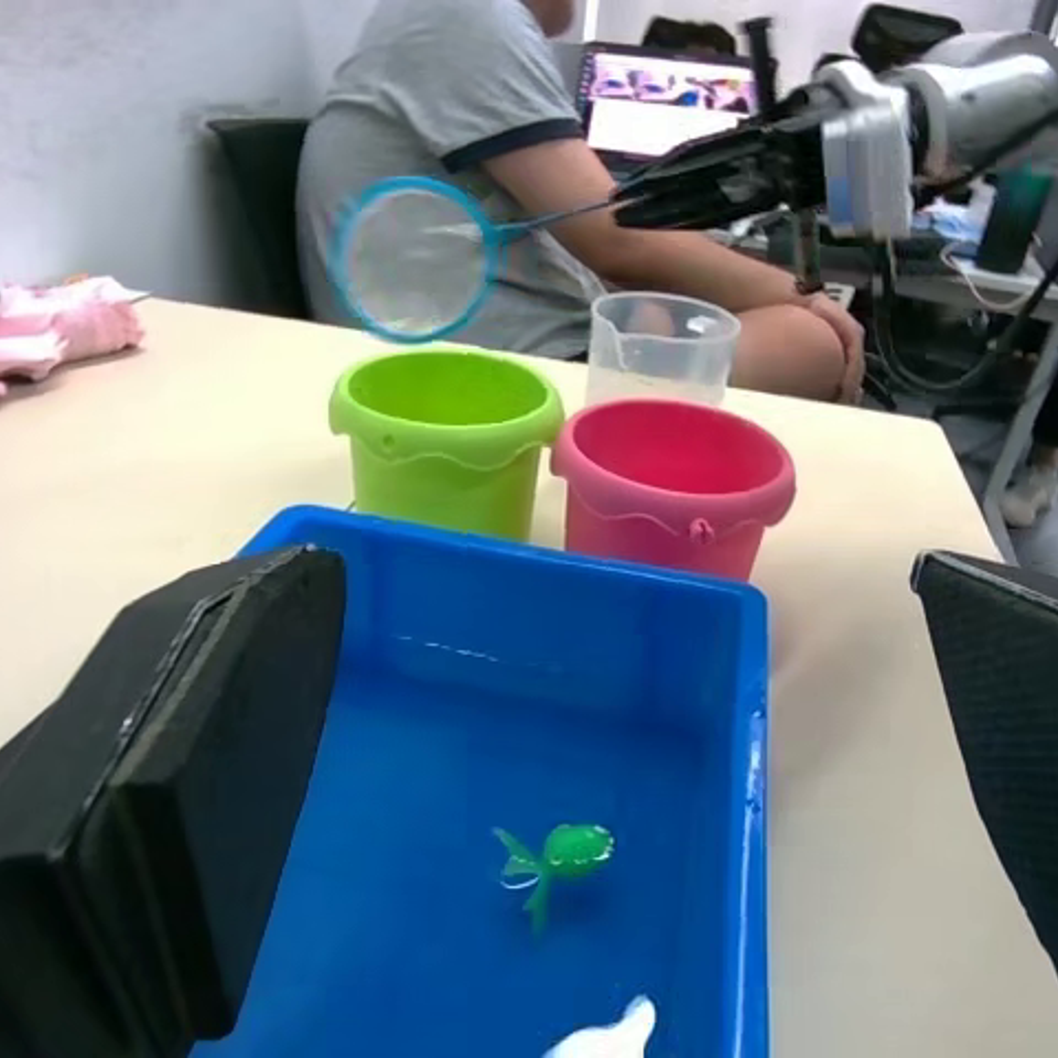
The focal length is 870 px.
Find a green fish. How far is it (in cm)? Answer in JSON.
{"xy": [576, 847], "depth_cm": 28.1}
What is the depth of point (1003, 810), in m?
0.083
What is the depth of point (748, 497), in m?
0.387
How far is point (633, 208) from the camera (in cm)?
43.9
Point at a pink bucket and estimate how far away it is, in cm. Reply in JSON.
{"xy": [693, 463], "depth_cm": 48.3}
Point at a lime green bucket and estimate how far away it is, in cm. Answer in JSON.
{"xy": [444, 479], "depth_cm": 42.4}
